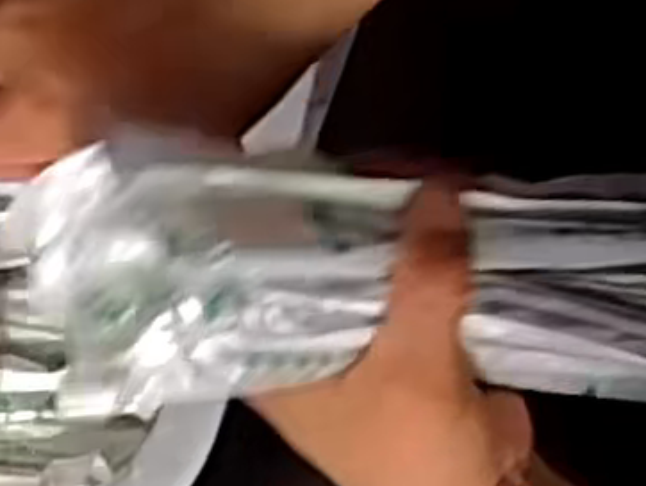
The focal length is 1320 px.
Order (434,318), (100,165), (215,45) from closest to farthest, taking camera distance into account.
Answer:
1. (100,165)
2. (434,318)
3. (215,45)

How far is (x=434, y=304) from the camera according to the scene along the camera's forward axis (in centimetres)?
31.5

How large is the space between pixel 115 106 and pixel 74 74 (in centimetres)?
1.3

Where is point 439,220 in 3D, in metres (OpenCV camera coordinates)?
(0.028, -0.005, 0.320)

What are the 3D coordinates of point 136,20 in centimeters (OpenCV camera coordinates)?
(-4.8, -5.8, 34.5)

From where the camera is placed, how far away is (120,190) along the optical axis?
28.1 centimetres

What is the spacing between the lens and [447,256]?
1.043 feet

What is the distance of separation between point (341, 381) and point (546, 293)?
0.066m

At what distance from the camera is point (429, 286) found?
0.314 m

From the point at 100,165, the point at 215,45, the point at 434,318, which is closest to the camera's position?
the point at 100,165

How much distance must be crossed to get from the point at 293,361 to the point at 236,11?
94mm

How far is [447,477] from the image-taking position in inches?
13.21

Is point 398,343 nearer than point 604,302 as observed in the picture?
Yes

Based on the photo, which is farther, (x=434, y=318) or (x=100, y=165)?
(x=434, y=318)

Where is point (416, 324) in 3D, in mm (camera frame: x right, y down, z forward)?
(23, 20, 316)

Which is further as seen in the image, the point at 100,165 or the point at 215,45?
the point at 215,45

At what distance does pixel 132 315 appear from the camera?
278 millimetres

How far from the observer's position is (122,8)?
344 mm

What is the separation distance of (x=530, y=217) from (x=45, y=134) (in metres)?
0.130

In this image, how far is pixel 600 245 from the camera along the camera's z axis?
376mm

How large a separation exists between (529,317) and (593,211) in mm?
43

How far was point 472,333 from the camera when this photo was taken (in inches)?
13.38

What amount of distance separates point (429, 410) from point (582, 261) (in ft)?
0.260
